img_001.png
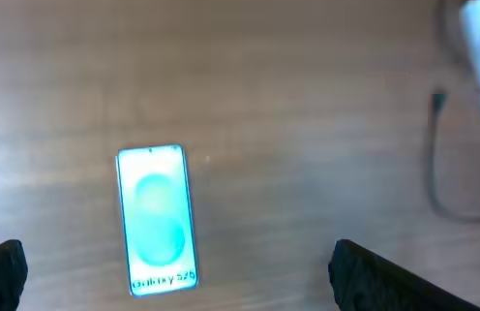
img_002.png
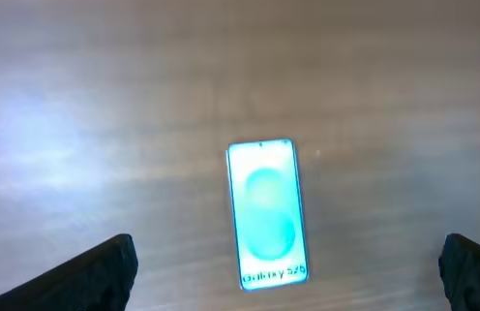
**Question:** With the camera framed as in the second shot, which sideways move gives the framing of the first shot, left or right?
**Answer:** Right

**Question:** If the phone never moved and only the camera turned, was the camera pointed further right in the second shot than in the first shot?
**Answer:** No

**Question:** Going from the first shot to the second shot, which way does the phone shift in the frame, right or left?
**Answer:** Right

